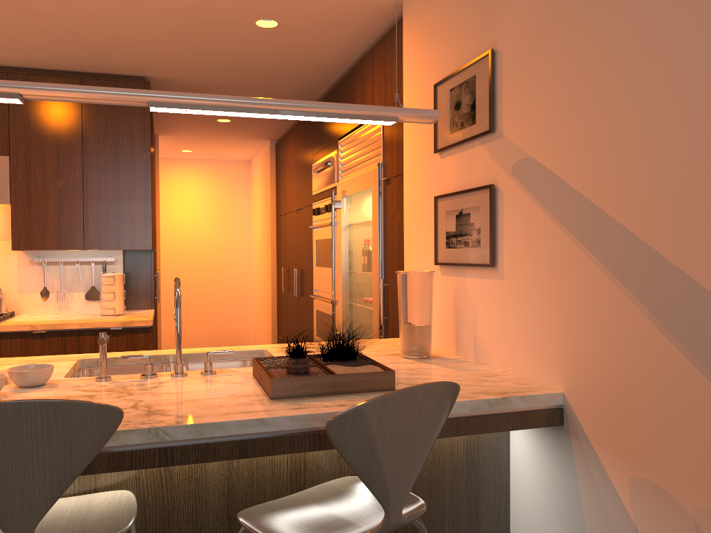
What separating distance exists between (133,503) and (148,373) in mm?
561

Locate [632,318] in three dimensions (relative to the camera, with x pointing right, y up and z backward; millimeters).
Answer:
(712, -133, -1583)

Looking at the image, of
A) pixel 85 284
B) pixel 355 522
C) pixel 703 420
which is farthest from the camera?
pixel 85 284

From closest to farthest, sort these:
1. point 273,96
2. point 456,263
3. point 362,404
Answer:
point 362,404 < point 456,263 < point 273,96

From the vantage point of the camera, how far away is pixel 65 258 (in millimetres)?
4414

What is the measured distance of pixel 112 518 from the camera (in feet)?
5.11

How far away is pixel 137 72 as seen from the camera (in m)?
4.23

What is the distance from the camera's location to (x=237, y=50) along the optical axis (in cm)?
379

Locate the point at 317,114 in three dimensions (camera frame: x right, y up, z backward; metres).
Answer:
(-0.14, 0.54, -2.20)

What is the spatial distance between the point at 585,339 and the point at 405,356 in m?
0.86

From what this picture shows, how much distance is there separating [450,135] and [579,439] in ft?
4.30

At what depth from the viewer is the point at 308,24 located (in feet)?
11.0

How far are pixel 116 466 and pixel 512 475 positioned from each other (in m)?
1.32

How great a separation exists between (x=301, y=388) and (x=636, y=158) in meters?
1.10

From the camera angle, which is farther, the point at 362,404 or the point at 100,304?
the point at 100,304

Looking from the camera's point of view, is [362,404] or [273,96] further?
[273,96]

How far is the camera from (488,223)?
2.25 metres

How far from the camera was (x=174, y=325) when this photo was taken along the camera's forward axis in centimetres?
808

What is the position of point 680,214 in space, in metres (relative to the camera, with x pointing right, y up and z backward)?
(0.76, 0.12, -1.43)

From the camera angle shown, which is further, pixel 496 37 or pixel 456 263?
pixel 456 263

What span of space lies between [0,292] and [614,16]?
4256mm

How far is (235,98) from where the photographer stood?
2.09m

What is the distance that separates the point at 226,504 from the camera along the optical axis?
1868 millimetres
